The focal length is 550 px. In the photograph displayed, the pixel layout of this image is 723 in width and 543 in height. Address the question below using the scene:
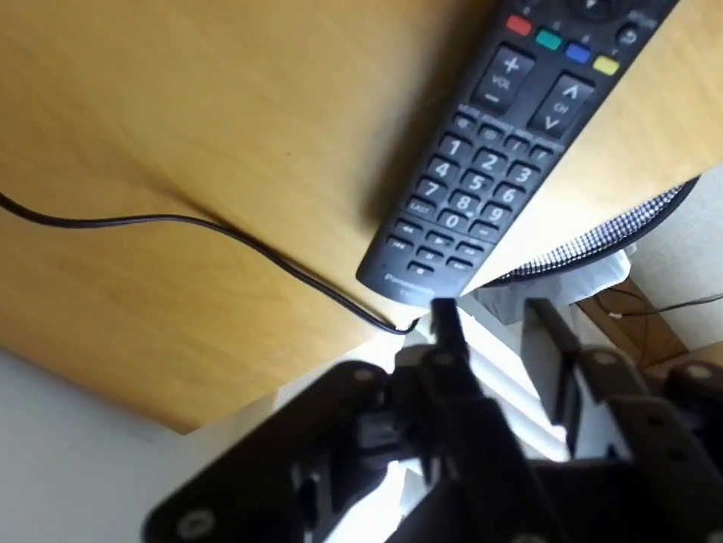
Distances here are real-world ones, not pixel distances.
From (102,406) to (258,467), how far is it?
0.370m

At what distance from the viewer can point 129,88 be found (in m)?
0.227

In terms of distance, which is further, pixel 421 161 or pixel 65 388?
pixel 65 388

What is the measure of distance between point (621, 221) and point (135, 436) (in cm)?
59.3

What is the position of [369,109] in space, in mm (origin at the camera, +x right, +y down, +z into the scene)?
(3, -64, 221)

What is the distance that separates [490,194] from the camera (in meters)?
0.215

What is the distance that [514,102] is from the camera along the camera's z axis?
7.40 inches

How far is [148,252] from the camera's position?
293 millimetres

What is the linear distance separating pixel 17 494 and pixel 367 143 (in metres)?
0.309

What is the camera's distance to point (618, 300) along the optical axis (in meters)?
1.336

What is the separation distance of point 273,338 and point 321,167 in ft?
0.426

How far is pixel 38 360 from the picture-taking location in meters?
0.375

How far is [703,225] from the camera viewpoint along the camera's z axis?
45.45 inches

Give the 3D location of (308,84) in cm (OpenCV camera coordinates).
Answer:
(-2.1, -7.3, 21.7)

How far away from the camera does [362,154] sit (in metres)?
0.236

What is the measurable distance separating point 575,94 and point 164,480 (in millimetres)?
388

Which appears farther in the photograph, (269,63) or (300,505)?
(269,63)

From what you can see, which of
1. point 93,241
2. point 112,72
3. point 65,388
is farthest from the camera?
point 65,388

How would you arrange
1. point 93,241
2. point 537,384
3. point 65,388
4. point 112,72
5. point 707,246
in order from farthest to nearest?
point 707,246
point 65,388
point 93,241
point 112,72
point 537,384

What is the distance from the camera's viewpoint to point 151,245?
0.289m

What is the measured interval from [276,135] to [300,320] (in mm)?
121

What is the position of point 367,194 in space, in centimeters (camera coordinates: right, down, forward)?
(0.3, -3.5, 25.1)

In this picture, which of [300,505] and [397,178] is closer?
[300,505]
